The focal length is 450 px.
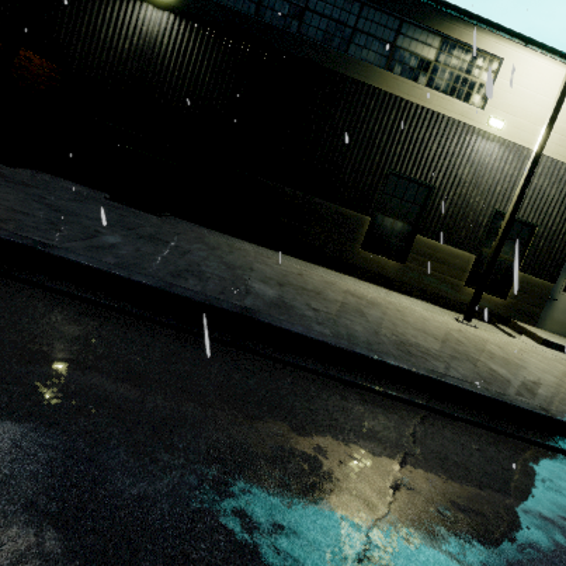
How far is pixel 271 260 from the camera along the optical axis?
989 centimetres

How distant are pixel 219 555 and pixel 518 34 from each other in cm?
1463

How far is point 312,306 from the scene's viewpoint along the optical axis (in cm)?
686

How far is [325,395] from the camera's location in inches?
176

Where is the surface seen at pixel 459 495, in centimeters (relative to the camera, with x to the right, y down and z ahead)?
(141, 168, 344)

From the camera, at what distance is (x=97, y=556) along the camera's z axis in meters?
2.03

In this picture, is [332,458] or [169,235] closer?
[332,458]

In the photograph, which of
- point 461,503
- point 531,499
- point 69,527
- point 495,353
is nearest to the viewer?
point 69,527

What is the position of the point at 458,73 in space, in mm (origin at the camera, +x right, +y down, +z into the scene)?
(5129, -6065, 12573)

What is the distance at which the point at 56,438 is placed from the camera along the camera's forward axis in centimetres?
270

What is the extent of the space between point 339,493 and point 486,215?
1224cm

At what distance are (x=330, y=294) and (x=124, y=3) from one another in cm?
1008

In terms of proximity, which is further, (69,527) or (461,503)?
(461,503)

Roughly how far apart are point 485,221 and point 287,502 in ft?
41.2

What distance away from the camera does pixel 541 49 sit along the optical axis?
12.1 m

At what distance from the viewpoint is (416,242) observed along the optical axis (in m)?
13.4

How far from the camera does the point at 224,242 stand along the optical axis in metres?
10.1

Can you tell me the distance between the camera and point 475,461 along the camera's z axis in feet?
13.5

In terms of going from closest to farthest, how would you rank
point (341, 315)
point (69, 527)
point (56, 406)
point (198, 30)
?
point (69, 527) < point (56, 406) < point (341, 315) < point (198, 30)

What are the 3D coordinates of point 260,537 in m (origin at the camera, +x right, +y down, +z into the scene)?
(-0.11, 1.35, 2.40)

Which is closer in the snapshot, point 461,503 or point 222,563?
point 222,563

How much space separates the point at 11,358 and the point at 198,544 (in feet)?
6.61

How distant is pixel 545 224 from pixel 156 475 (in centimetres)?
1402
